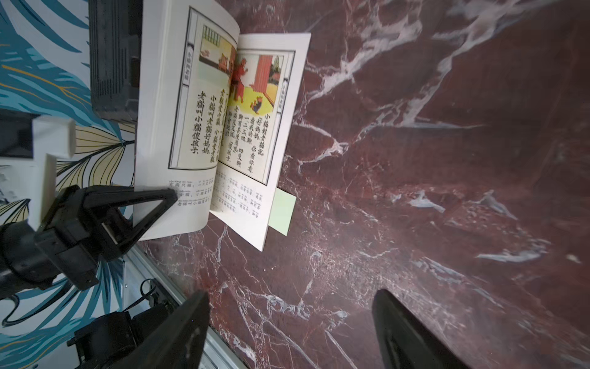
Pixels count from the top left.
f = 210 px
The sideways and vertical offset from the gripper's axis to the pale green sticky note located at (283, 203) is 0.4 inches left and 2.1 inches down.
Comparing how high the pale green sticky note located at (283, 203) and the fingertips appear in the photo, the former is higher.
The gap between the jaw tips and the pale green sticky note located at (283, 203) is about 6.8 inches.
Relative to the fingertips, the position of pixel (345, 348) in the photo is lower.
